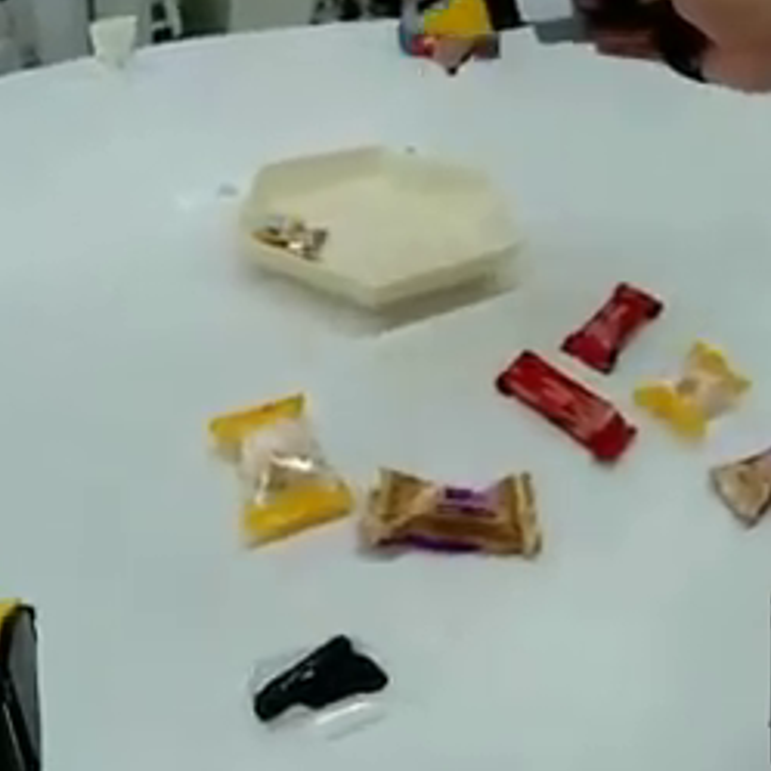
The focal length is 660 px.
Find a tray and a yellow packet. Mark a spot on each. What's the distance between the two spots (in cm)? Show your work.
Tray: pixel (413, 221), depth ~ 52.1 cm
Yellow packet: pixel (295, 490), depth ~ 29.9 cm
Difference across the image ~ 16.5 cm
Depth difference = 52.1 - 29.9 = 22.2 cm
Straight-line distance = sqrt(difference across the image**2 + depth difference**2) = sqrt(16.5**2 + 22.2**2) = 27.7 cm
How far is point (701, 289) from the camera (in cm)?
48.3
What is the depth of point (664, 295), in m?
0.473
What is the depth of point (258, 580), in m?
0.269
